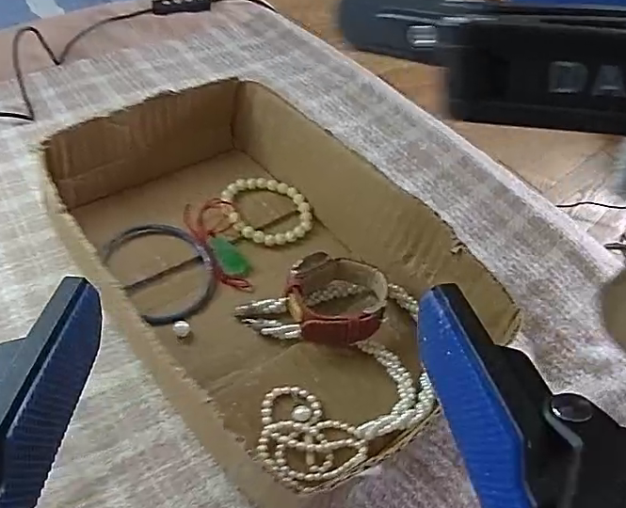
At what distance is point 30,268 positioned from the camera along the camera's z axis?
1.094 feet

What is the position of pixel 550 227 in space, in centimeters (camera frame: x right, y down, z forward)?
(18.9, -1.5, 43.7)

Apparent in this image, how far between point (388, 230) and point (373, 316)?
0.07 m

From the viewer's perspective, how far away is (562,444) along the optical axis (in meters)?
0.08

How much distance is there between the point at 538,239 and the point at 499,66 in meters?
0.36

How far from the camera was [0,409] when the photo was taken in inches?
3.06

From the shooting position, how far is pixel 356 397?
312mm

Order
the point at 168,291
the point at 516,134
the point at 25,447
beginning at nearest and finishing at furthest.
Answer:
the point at 25,447 < the point at 168,291 < the point at 516,134

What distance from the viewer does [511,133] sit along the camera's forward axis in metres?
1.17

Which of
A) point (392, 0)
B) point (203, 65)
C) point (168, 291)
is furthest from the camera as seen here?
point (203, 65)

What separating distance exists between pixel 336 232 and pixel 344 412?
135 mm

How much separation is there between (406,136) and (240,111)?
0.15 meters

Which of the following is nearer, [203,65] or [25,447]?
[25,447]

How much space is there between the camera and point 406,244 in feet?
1.19

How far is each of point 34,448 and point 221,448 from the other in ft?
0.60

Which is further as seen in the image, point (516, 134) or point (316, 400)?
point (516, 134)

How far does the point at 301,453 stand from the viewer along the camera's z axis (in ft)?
0.93

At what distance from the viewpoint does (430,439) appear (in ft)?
1.01

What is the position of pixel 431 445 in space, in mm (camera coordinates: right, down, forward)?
(66, 107, 306)

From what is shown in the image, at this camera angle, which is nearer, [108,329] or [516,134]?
[108,329]

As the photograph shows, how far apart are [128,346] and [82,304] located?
0.22m

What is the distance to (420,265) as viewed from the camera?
359mm

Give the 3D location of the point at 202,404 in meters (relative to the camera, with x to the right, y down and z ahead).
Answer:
(-0.044, 0.064, 0.233)
